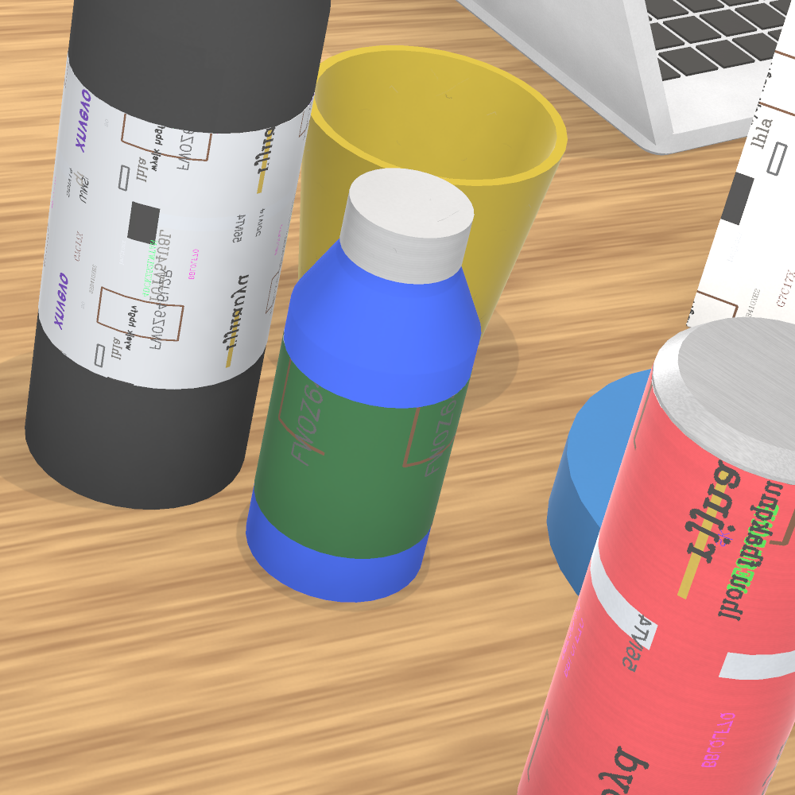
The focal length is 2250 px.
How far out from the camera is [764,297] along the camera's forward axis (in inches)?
27.26

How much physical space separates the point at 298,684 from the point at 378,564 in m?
0.04

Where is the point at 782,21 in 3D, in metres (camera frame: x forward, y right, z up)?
(0.870, 0.149, 0.145)

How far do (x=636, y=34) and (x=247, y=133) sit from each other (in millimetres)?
251

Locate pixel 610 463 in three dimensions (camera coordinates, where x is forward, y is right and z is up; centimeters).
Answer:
(60.3, 5.7, -1.8)

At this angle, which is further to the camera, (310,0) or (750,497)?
(310,0)

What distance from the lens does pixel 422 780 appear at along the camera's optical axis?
20.89 inches

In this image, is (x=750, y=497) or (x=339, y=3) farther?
(x=339, y=3)

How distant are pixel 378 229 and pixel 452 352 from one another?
3.7 centimetres

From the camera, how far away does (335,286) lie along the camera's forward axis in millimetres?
534

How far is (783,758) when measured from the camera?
22.04 inches

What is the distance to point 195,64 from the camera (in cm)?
51.1

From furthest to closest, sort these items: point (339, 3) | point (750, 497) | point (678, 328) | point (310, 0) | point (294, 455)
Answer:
1. point (339, 3)
2. point (678, 328)
3. point (294, 455)
4. point (310, 0)
5. point (750, 497)

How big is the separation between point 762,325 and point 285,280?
248mm

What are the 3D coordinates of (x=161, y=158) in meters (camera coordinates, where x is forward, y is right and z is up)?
(0.526, -0.055, 0.056)

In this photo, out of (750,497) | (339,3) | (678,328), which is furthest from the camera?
(339,3)

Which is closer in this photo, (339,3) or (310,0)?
(310,0)

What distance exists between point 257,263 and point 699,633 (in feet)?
0.52

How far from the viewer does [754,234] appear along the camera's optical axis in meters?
0.68

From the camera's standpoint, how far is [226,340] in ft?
1.85

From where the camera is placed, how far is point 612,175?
776mm

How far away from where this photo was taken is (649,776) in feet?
1.58

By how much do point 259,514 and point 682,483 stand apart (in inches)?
6.38
